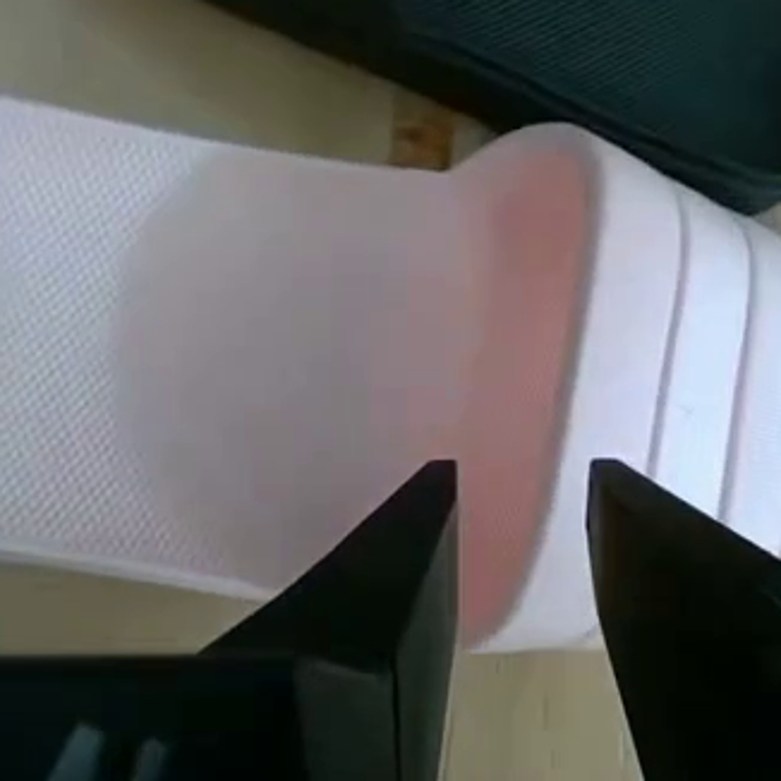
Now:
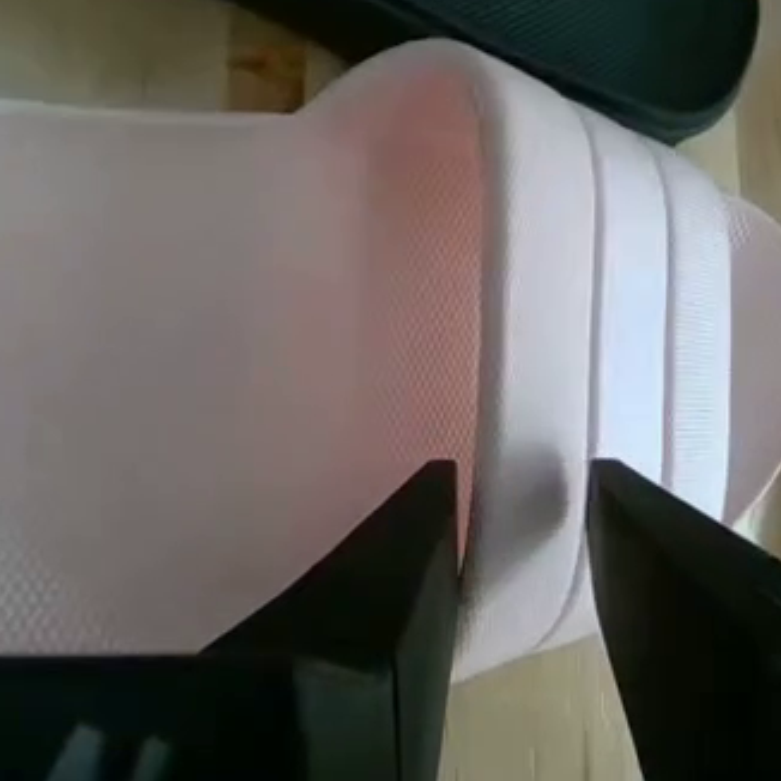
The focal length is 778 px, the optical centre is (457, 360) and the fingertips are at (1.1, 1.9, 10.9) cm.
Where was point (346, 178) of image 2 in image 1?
[476, 230]
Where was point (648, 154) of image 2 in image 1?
[737, 230]
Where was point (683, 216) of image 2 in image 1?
[766, 289]
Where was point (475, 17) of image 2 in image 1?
[600, 95]
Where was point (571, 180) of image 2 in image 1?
[658, 250]
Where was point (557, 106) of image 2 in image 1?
[654, 185]
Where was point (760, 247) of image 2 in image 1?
out of view
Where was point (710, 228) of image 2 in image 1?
out of view
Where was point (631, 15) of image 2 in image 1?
[740, 89]
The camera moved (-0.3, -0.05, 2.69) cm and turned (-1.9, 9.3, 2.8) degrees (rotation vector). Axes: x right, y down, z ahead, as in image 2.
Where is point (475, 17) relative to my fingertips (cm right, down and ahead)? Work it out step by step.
Match in image 1: (600, 95)
Lens distortion: small
Corrected for the turn = (600, 95) rotated by (1.9, -9.3, -2.8) degrees = (459, 66)
Shift in y = 66 − 17 = 49 px
Pixels from centre = 66 − 360 = -294 px
Depth = (focal length × move down − pixels from centre × move ahead) / shift = (778 × (-0.05) − (-294) × 2.69) / 49 = (-38.9 − (-790.86)) / 49 = 751.96 / 49 = 15.3 cm
Right of the camera = (x − centre x) × depth / focal length = (475 − 457) × 15.3 / 778 = 0.4 cm
Down from the camera = (y − centre y) × depth / focal length = (17 − 360) × 15.3 / 778 = -6.7 cm
Offset = (right, down, depth) − fingertips = (0.4, -6.7, 15.3) − (1.1, 1.9, 10.9) = (-0.7, -8.6, 4.4) cm
Between the fingers? no
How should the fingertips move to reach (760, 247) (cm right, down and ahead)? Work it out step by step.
Match in image 1: out of view, so can't triangulate
Depth ≈ 18.0 cm
Right of the camera = (x − centre x) × depth / focal length = (760 − 457) × 18.0 / 778 = 7.0 cm
Down from the camera = (y − centre y) × depth / focal length = (247 − 360) × 18.0 / 778 = -2.6 cm
Offset = (right, down, depth) − fingertips = (7.0, -2.6, 18.0) − (1.1, 1.9, 10.9) = (5.9, -4.5, 7.1) cm
Between the fingers? no
